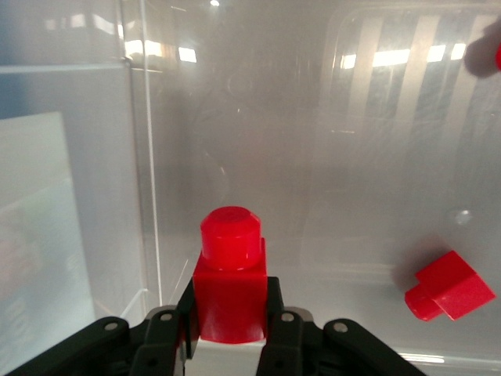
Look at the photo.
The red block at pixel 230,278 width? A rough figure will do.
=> ~0.03 meters.
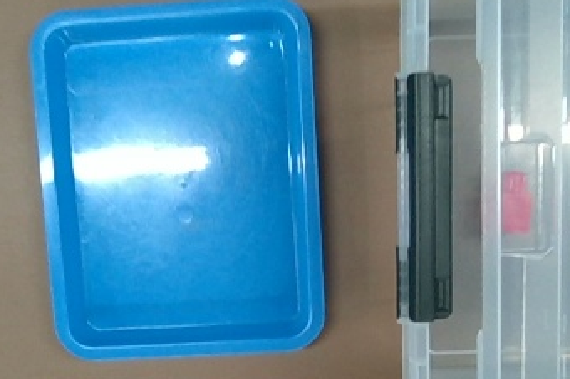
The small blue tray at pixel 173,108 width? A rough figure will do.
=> ~0.26 meters.
